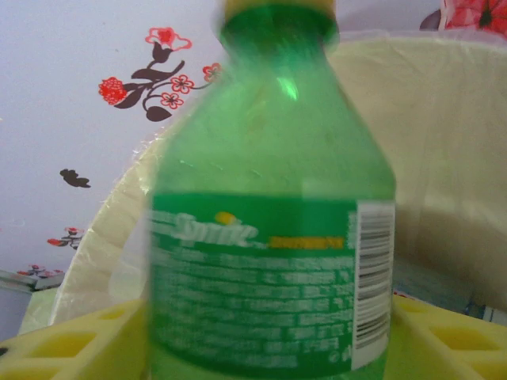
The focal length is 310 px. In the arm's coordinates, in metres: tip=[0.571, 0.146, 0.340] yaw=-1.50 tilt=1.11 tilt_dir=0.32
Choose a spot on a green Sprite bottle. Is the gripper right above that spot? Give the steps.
Green Sprite bottle: at (269, 238)
Spot straight below the gripper: (261, 311)
Error right in the image ~ 0.019 m
Error up in the image ~ 0.005 m
Image right, in the arm's axes = (cos(yaw), sin(yaw)) = (cos(-1.50), sin(-1.50)) = (0.071, -0.997)
Image up, in the arm's axes = (-sin(yaw), cos(yaw)) = (0.997, 0.071)
Move = error right * image right + error up * image up = 0.019 * (0.071, -0.997) + 0.005 * (0.997, 0.071) = (0.006, -0.019) m
Target = tip + move = (0.571, 0.146) + (0.006, -0.019) = (0.577, 0.127) m
Length of the move = sqrt(0.006**2 + (-0.019)**2) = 0.01992 m
Lined up (within 0.02 m)? 0.01992 < 0.02, so yes
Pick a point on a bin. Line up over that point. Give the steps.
Bin: at (451, 158)
Spot straight below the gripper: (261, 311)
Error right in the image ~ 0.084 m
Error up in the image ~ 0.096 m
Image right, in the arm's axes = (cos(yaw), sin(yaw)) = (cos(-1.50), sin(-1.50)) = (0.071, -0.997)
Image up, in the arm's axes = (-sin(yaw), cos(yaw)) = (0.997, 0.071)
Move = error right * image right + error up * image up = 0.084 * (0.071, -0.997) + 0.096 * (0.997, 0.071) = (0.102, -0.077) m
Target = tip + move = (0.571, 0.146) + (0.102, -0.077) = (0.673, 0.069) m
Length of the move = sqrt(0.102**2 + (-0.077)**2) = 0.128 m
Lined up before the move (within 0.02 m)? 0.128 >= 0.02, so no
